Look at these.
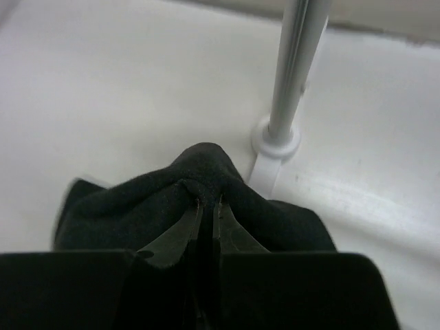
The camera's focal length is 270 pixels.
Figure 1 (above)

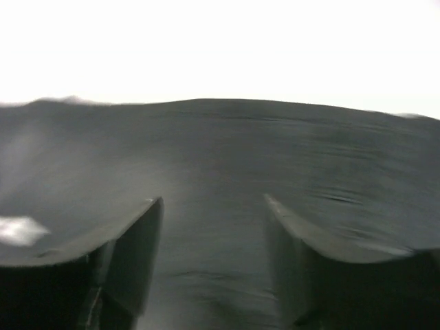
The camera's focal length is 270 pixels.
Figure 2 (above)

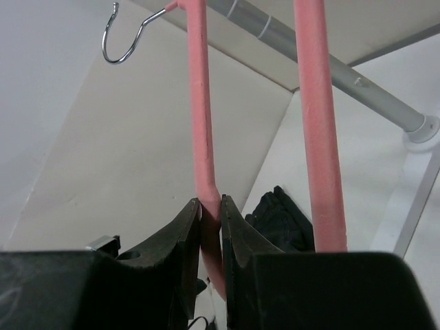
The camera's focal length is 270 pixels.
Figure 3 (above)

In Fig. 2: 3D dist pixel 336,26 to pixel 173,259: 0.276 m
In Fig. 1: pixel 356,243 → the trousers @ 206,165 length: 0.226 m
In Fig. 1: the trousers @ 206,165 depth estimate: 0.169 m
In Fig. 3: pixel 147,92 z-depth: 0.795 m
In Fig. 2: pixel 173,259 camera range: 0.260 m
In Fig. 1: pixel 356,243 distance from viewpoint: 0.302 m
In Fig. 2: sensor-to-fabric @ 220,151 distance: 0.272 m
